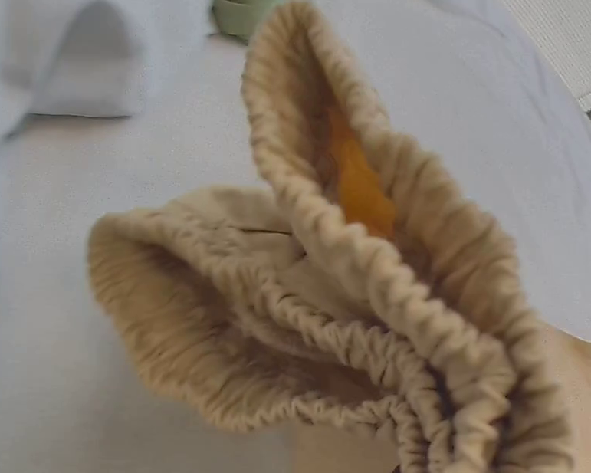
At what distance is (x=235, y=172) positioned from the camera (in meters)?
0.207

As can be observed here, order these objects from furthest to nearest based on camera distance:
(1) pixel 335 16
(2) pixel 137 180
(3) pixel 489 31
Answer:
1. (3) pixel 489 31
2. (1) pixel 335 16
3. (2) pixel 137 180

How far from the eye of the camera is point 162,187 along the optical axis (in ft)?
0.604

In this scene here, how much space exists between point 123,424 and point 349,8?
1.131 ft

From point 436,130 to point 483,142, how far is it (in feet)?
0.283

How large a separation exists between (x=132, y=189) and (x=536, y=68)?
2.891 feet

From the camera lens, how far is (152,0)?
168mm

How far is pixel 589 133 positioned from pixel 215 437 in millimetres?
1159

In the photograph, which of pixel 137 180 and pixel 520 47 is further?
pixel 520 47

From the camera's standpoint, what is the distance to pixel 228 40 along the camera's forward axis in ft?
0.802

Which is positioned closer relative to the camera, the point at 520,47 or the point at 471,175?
the point at 471,175

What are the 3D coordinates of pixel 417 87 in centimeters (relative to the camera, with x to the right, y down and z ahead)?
(10.4, -14.0, 34.4)

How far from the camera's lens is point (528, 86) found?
24.17 inches

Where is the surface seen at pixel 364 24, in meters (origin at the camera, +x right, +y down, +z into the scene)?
(0.050, -0.191, 0.336)

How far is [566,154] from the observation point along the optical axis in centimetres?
58.6

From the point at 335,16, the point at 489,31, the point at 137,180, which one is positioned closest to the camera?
the point at 137,180

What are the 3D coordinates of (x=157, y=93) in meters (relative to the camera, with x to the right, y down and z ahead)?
(-0.066, -0.064, 0.186)

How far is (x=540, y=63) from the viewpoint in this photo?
2.621 ft

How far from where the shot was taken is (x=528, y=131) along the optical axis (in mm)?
496

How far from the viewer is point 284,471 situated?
15.4 centimetres

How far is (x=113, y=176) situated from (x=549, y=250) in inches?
15.86

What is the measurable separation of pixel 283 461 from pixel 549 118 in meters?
0.722

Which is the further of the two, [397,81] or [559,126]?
[559,126]
